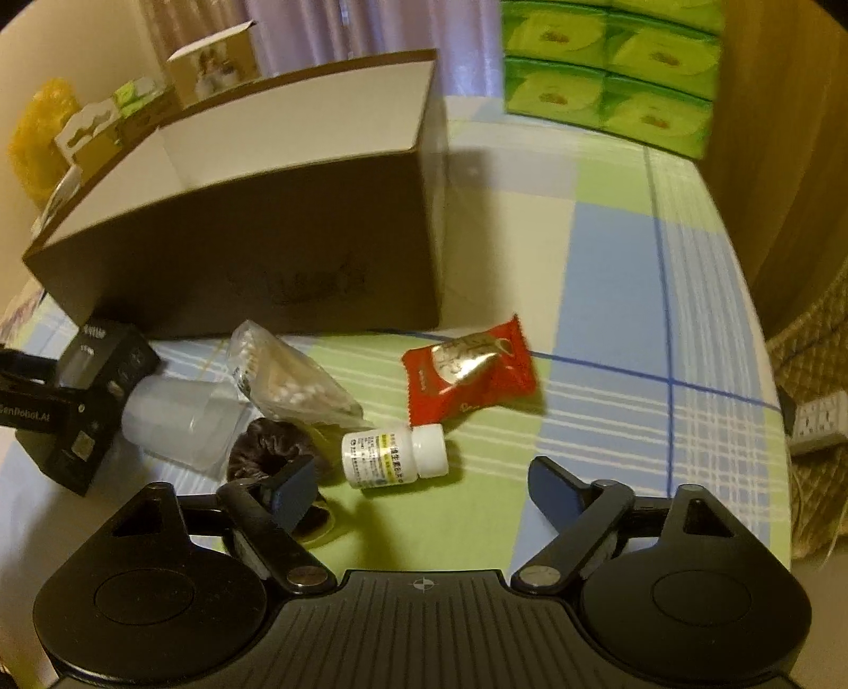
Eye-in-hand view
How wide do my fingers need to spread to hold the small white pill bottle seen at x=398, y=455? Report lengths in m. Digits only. 0.026
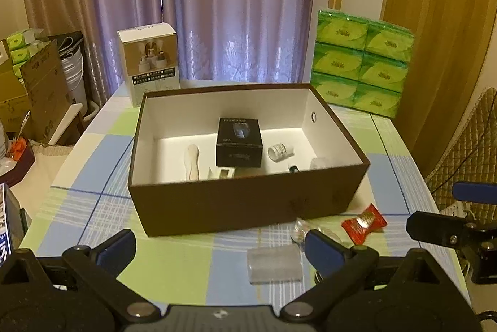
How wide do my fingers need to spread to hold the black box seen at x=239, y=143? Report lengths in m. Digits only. 0.078
